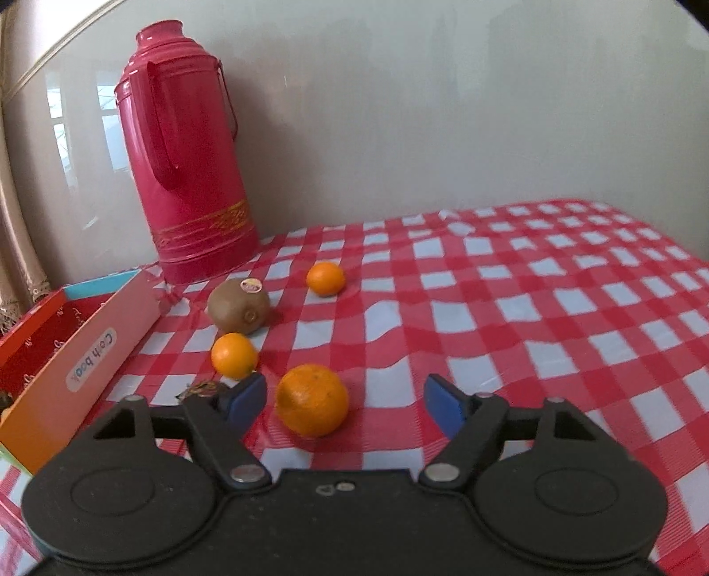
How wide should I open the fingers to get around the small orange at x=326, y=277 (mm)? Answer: 34
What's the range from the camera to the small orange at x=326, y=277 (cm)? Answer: 30.1
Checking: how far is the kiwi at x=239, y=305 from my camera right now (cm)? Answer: 26.0
